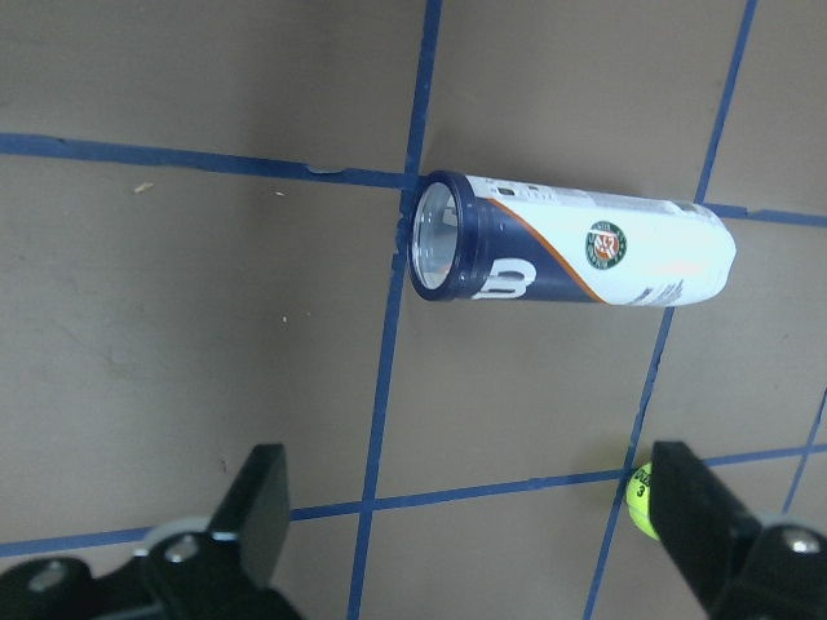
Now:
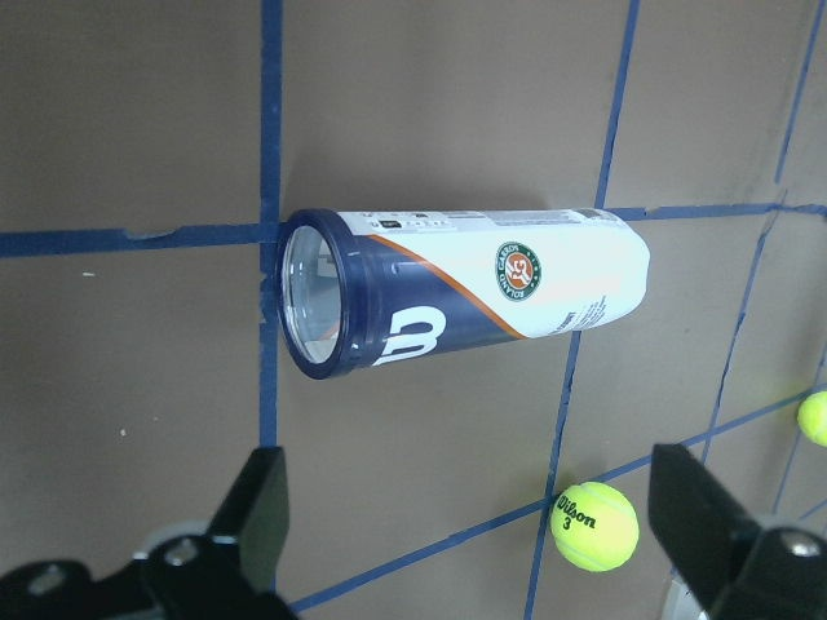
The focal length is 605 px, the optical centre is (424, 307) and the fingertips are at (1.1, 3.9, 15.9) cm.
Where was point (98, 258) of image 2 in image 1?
[287, 183]
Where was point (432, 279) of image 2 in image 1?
[530, 239]
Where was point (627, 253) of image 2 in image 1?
[712, 247]
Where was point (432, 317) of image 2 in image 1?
[525, 268]
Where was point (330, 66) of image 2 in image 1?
[472, 57]
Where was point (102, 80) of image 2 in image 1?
[308, 53]
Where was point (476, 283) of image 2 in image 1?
[566, 249]
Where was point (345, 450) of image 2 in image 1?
[446, 375]
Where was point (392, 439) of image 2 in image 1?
[486, 377]
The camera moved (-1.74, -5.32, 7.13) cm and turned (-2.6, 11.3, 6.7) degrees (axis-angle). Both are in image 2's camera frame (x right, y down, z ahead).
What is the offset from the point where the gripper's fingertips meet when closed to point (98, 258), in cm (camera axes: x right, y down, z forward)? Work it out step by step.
Match in image 1: (287, 183)
Lens distortion: small
Without the rotation = (287, 183) rotated by (2.6, -11.3, -6.7) degrees = (135, 170)
Shift in y = 170 - 258 = -88 px
Pixels from centre = 170 - 307 = -137 px
Depth = (focal length * move down - pixels from centre * move ahead) / shift = (605 * (-5.32) - (-137) * 7.13) / (-88) = (-3218.6 - (-976.81)) / (-88) = -2241.79 / (-88) = 25.5 cm
Right of the camera = (x - centre x) * depth / focal length = (98 - 424) * 25.5 / 605 = -13.7 cm
Down from the camera = (y - centre y) * depth / focal length = (258 - 307) * 25.5 / 605 = -2.1 cm
From the fingertips = (right, down, depth) - fingertips = (-13.7, -2.1, 25.5) - (1.1, 3.9, 15.9) = (-14.8, -6.0, 9.6) cm
Between the fingers? no
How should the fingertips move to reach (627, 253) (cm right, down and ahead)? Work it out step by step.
Match in image 1: (712, 247)
Lens distortion: small
Without the rotation = (712, 247) rotated by (2.6, -11.3, -6.7) degrees = (568, 200)
Shift in x = 568 - 627 = -59 px
Pixels from centre = 568 - 424 = 144 px
Depth = (focal length * move right - pixels from centre * move ahead) / shift = (605 * (-1.74) - 144 * 7.13) / (-59) = (-1052.7 - 1026.72) / (-59) = -2079.42 / (-59) = 35.2 cm
Right of the camera = (x - centre x) * depth / focal length = (627 - 424) * 35.2 / 605 = 11.8 cm
Down from the camera = (y - centre y) * depth / focal length = (253 - 307) * 35.2 / 605 = -3.1 cm
From the fingertips = (right, down, depth) - fingertips = (11.8, -3.1, 35.2) - (1.1, 3.9, 15.9) = (10.7, -7.0, 19.3) cm
Between the fingers? no
